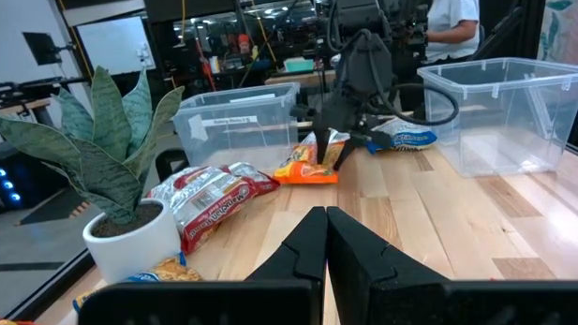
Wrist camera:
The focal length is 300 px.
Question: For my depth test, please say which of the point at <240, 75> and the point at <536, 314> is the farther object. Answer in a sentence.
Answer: Between the point at <240, 75> and the point at <536, 314>, the one lying at greater depth is the point at <240, 75>.

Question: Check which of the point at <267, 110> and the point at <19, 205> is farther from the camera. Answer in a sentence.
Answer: Given the point at <267, 110> and the point at <19, 205>, the farther one from the lens is the point at <19, 205>.

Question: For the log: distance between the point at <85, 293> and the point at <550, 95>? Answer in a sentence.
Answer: Between the point at <85, 293> and the point at <550, 95>, the distance is 637 millimeters.

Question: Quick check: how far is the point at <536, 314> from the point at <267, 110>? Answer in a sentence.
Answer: The segment joining the point at <536, 314> and the point at <267, 110> has a length of 546 millimeters.

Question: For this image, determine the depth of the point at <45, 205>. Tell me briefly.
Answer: The point at <45, 205> is at a depth of 2793 millimeters.

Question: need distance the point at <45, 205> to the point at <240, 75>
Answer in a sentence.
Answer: The point at <45, 205> and the point at <240, 75> are 2496 millimeters apart.

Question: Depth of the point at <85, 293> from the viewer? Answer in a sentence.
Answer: From the lens, the point at <85, 293> is about 360 millimeters away.

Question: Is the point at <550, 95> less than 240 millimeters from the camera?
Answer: No.

